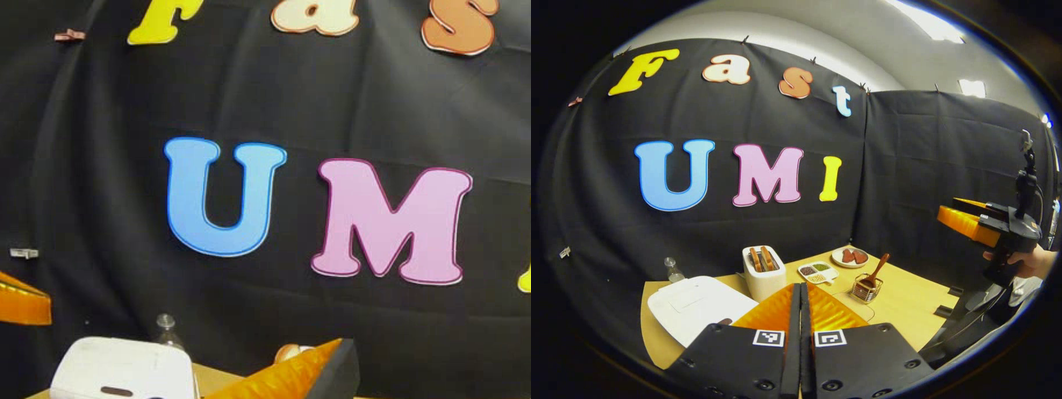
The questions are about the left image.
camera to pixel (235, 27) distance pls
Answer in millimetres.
965
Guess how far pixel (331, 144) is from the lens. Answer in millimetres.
891
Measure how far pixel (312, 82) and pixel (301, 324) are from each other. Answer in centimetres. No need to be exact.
69
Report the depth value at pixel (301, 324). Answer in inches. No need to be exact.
35
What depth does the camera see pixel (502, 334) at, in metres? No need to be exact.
0.73
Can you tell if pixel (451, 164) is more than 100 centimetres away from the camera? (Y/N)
N
